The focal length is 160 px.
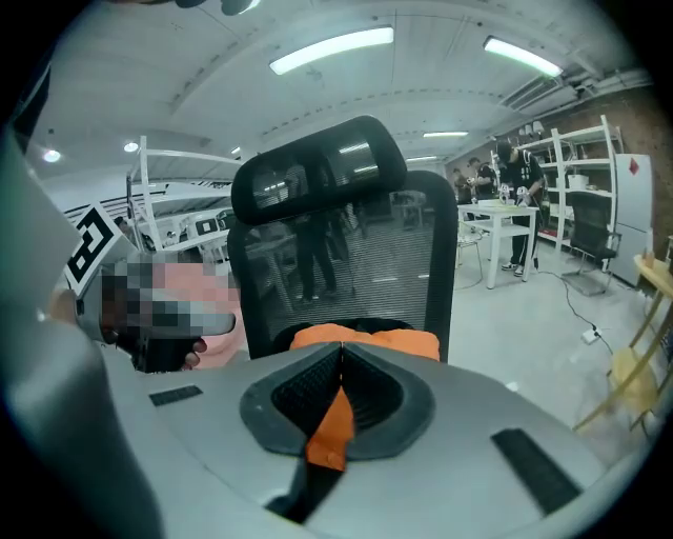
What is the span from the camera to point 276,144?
2857 mm

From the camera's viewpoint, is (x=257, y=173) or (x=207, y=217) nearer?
(x=257, y=173)

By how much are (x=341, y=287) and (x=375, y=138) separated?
0.967ft

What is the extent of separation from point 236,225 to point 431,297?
49.5 cm

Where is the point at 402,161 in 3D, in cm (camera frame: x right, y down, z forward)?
(10.0, -16.3, 22.1)

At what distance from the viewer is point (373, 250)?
315 millimetres

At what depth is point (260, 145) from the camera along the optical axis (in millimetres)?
2622

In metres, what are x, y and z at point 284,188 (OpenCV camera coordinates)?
(-0.120, -0.158, 0.311)

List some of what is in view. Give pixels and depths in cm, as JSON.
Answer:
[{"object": "headrest", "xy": [317, 174], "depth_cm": 29.5}]

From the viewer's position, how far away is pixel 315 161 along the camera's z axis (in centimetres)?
28.9

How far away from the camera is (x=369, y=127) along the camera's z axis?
216 mm

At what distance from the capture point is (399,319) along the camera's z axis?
0.305m

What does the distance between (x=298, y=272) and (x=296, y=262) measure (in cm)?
2.3

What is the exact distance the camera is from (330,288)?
0.351 metres

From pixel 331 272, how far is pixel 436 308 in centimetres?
23.0

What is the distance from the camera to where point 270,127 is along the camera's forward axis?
8.008 ft

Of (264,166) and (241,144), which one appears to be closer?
(264,166)

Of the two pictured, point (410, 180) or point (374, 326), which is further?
point (374, 326)
